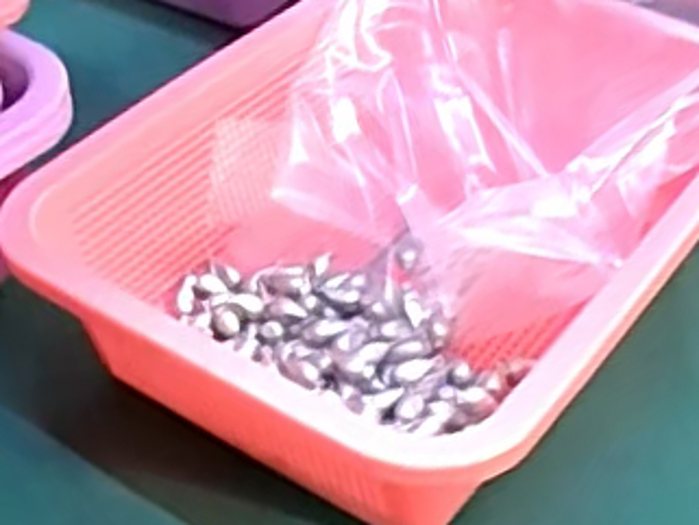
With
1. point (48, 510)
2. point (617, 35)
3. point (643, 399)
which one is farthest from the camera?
point (617, 35)

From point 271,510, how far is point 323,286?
0.10m

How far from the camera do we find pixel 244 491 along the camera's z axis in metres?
0.40

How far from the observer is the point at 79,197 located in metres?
0.42

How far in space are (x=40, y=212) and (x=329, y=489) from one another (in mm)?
131

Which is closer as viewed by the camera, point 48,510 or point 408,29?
point 48,510

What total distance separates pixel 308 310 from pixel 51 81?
123 mm

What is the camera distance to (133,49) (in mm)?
631

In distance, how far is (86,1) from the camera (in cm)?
64.7

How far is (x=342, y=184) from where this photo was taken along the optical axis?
49.3cm

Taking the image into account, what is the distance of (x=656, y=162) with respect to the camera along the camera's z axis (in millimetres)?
435

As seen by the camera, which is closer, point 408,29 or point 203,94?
point 203,94

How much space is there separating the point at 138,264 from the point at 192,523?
104 millimetres

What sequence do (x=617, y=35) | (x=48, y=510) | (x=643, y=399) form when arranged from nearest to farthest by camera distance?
(x=48, y=510)
(x=643, y=399)
(x=617, y=35)

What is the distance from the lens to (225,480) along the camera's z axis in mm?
401

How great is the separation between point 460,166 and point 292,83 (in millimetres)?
76

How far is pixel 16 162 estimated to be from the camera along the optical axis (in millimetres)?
409

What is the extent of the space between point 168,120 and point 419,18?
0.12 meters

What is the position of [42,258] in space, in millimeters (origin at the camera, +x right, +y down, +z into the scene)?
(-95, -1, 378)

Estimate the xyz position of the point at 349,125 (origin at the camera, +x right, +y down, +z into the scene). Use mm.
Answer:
(0, -57, 499)

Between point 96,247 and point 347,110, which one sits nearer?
point 96,247

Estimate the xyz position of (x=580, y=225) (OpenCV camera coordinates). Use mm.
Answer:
(81, -13, 425)

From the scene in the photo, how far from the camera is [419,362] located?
42.9 cm
